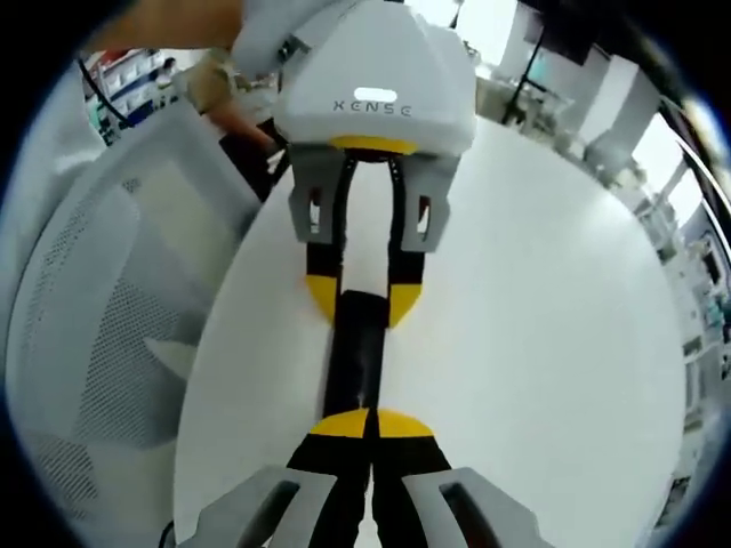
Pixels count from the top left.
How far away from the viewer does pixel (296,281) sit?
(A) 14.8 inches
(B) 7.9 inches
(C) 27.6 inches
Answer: B
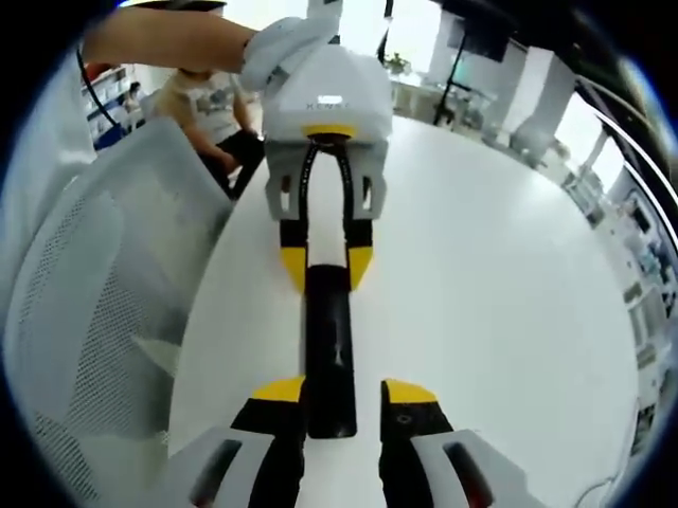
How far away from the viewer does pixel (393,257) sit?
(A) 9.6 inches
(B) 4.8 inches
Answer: A
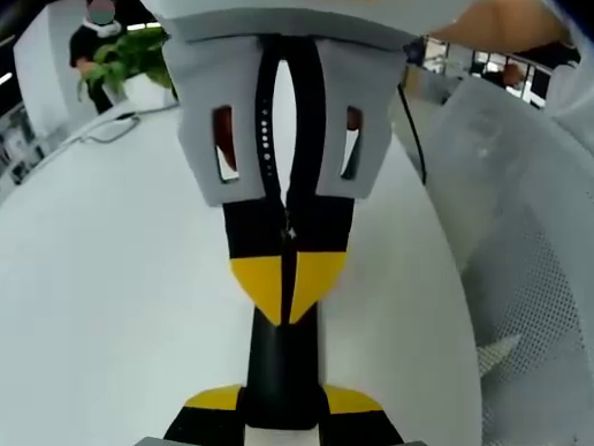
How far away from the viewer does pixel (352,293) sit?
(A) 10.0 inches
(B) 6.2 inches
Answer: B
